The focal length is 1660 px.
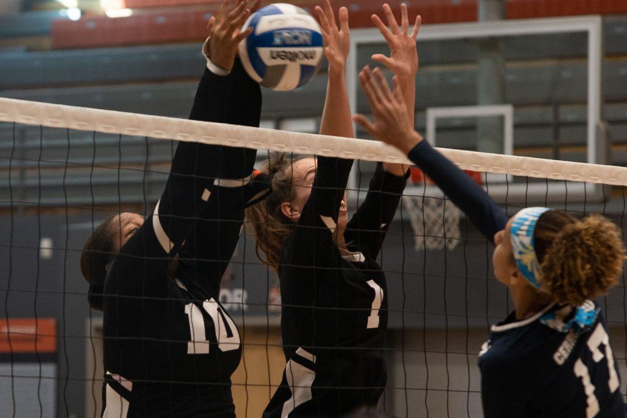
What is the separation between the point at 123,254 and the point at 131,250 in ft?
0.17

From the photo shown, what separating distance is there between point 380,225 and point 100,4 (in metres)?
20.4

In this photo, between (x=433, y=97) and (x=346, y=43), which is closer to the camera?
(x=346, y=43)

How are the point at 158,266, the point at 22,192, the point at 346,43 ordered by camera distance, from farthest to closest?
1. the point at 22,192
2. the point at 346,43
3. the point at 158,266

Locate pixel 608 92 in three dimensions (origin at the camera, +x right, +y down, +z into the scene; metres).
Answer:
(3.03, -1.20, 17.13)

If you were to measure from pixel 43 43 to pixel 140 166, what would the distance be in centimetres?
558

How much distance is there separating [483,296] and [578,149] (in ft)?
5.84

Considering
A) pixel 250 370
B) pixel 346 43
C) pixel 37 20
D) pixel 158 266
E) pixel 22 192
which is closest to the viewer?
pixel 158 266

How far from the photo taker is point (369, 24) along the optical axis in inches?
722

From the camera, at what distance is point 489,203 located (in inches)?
158

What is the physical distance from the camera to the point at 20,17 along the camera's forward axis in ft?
82.5

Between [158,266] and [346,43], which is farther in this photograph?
[346,43]

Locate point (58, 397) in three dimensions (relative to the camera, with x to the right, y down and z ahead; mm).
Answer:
(-2098, 1547, 13628)

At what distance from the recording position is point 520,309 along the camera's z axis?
3851 mm

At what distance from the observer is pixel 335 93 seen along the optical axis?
16.4ft

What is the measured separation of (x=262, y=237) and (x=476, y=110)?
10057mm

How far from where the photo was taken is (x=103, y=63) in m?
21.1

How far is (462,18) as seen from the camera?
18.3 m

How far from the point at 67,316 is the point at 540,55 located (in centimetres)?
536

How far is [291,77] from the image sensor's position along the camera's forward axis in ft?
15.1

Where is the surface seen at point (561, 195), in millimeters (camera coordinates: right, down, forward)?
(2090, -117, 14005)

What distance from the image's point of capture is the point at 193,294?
4.74 m

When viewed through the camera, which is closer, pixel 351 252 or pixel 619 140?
pixel 351 252
